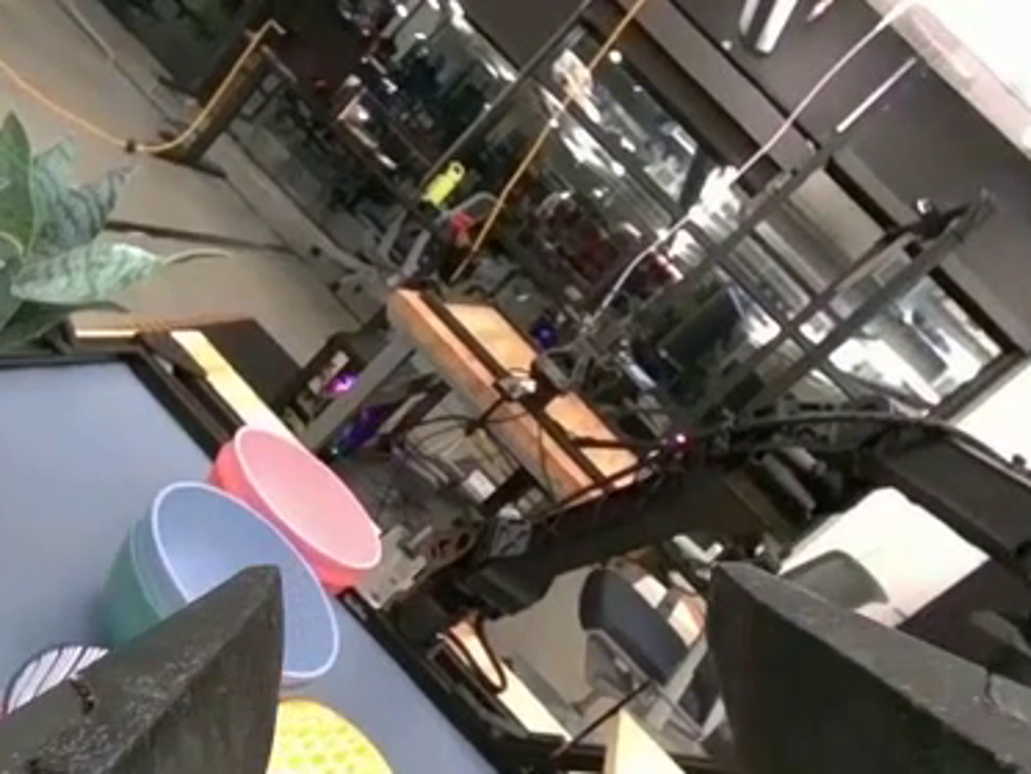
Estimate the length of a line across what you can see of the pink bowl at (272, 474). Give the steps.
True size ~ 15.0 cm
Opposite edges: (230, 439), (371, 567)
Size in the image = sqrt((371 - 230)**2 + (567 - 439)**2) = 190 px
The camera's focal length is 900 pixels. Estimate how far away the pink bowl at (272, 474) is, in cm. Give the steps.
Distance from the camera = focal length * true size / size in the image = 900 * 15.0 / 190 = 71.1 cm
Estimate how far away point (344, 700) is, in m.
0.708
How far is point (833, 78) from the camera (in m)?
3.971
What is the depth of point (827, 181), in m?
4.011
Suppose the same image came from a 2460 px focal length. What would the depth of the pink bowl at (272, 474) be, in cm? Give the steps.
Distance from the camera = focal length * true size / size in the image = 2460 * 15.0 / 190 = 194.2 cm
